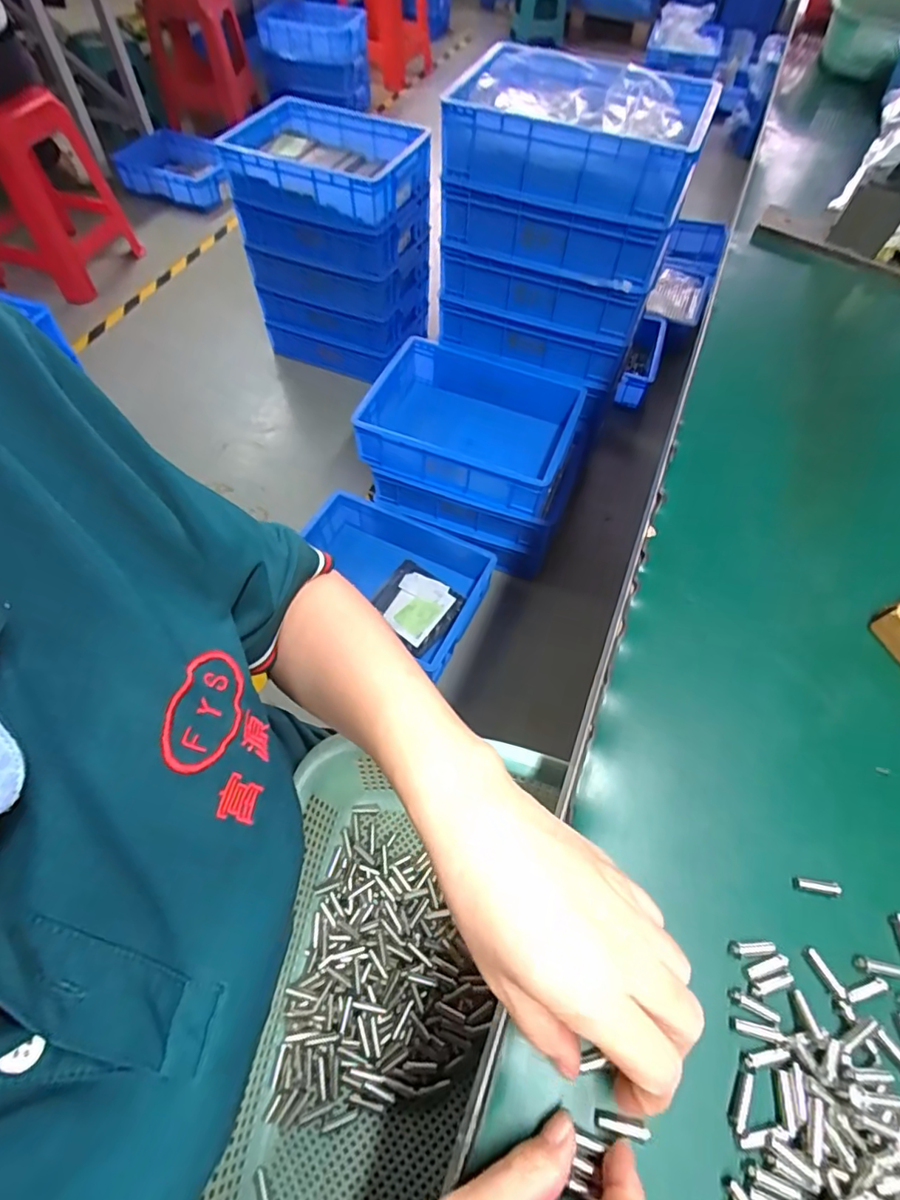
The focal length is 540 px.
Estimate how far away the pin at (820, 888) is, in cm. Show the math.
Edges: (792, 883), (842, 891)
Real size ≈ 2.6 cm
Apparent size = √((842 − 792)² + (891 − 883)²) = 51 px
Distance = focal length × real size / apparent size = 540 × 2.6 / 51 = 27.5 cm
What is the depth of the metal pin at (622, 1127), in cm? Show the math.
Edges: (594, 1119), (650, 1138)
Real size ≈ 2.5 cm
Apparent size = √((650 − 594)² + (1138 − 1119)²) = 59 px
Distance = focal length × real size / apparent size = 540 × 2.5 / 59 = 22.9 cm
